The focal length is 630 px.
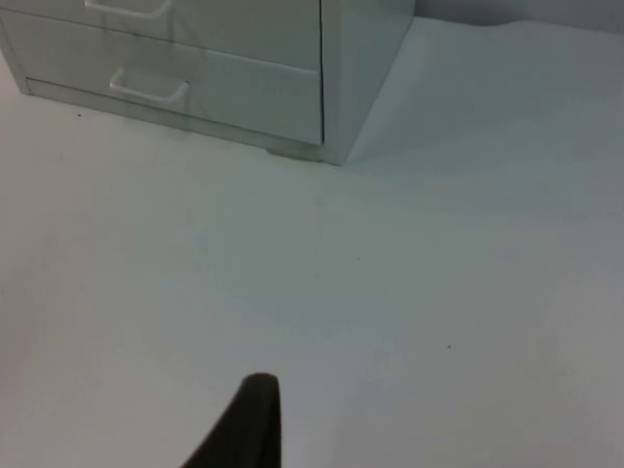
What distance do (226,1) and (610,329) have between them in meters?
0.369

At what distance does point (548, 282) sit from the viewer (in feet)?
1.574

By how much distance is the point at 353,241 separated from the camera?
511 millimetres

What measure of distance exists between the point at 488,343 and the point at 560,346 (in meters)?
0.048

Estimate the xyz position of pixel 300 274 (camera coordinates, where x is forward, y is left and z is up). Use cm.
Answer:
(49.1, 0.9, -3.2)

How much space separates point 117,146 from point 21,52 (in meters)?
0.129

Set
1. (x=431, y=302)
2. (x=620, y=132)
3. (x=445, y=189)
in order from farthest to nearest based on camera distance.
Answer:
(x=620, y=132)
(x=445, y=189)
(x=431, y=302)

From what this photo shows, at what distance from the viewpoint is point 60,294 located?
484 millimetres

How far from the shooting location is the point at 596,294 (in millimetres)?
471

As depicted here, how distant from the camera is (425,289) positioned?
18.79 inches

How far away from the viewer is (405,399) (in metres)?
0.419

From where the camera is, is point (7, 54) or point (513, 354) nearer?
point (513, 354)

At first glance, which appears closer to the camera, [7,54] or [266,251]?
[266,251]

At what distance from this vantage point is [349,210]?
21.06 inches

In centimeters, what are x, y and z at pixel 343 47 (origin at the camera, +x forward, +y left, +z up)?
(48.8, -2.4, 14.3)

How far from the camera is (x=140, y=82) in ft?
1.901

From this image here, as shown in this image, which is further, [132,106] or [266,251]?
[132,106]

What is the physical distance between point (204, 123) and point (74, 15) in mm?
140

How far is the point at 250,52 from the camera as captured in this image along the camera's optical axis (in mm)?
512

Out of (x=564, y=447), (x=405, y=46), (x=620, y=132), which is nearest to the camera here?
(x=564, y=447)

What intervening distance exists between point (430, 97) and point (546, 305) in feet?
0.848

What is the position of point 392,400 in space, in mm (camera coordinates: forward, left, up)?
(418, -53, -111)

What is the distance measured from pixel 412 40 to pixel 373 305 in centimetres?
36.0
